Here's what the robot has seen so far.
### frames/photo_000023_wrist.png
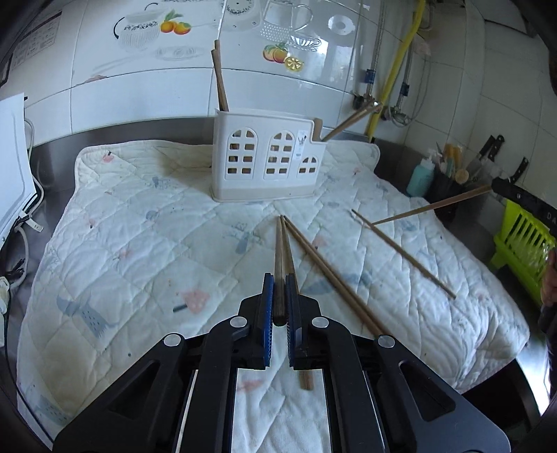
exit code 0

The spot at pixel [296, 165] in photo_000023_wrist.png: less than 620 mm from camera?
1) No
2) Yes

2)

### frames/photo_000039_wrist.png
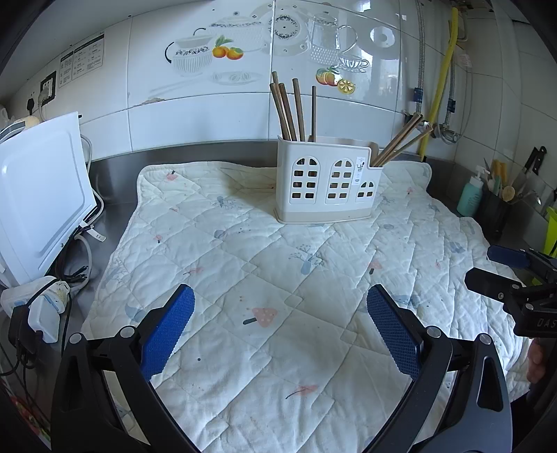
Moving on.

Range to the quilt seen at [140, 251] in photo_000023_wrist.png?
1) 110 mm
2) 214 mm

2)

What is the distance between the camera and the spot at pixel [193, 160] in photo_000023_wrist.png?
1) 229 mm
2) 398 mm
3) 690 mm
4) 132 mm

2)

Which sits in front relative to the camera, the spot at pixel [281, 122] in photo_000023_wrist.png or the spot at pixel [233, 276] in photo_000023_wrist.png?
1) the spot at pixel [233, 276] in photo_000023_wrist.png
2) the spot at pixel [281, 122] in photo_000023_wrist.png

1)

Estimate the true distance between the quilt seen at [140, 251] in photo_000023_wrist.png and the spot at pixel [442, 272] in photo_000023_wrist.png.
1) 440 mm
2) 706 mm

1)

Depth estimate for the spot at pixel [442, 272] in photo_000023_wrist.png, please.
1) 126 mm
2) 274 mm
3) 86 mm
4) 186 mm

2)

